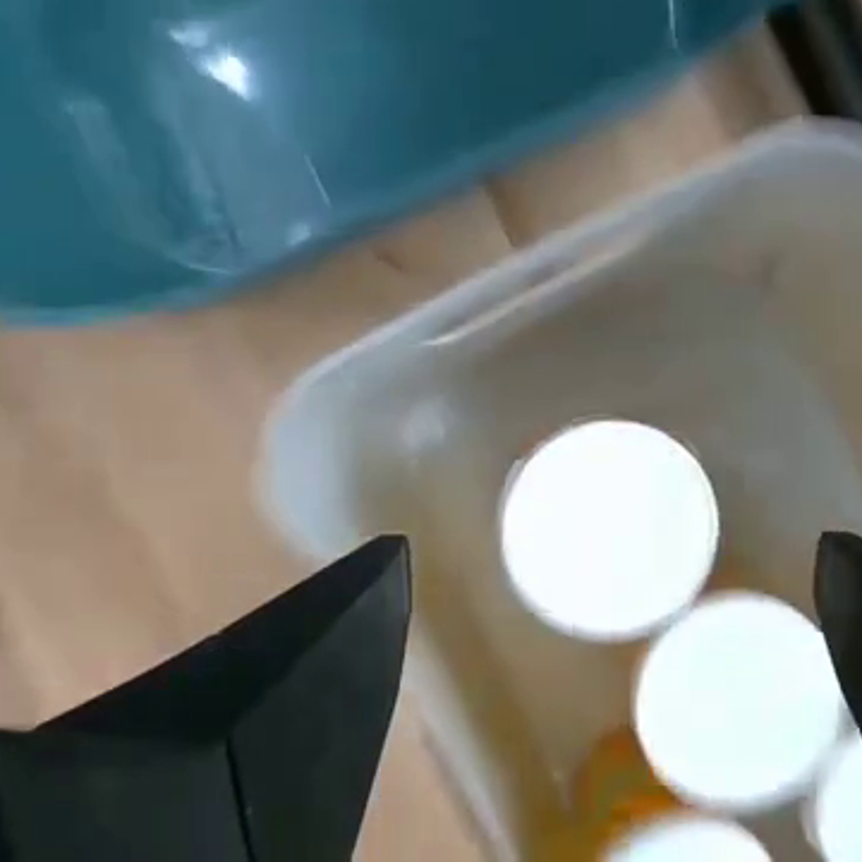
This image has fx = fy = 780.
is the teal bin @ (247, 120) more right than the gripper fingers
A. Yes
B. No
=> B. No
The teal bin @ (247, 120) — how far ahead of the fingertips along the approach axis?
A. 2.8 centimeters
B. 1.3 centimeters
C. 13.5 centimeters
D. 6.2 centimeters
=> C. 13.5 centimeters
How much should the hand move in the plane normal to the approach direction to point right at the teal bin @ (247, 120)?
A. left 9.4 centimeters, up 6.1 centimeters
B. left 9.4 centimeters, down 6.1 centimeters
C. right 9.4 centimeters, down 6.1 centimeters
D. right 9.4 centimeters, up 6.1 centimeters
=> A. left 9.4 centimeters, up 6.1 centimeters
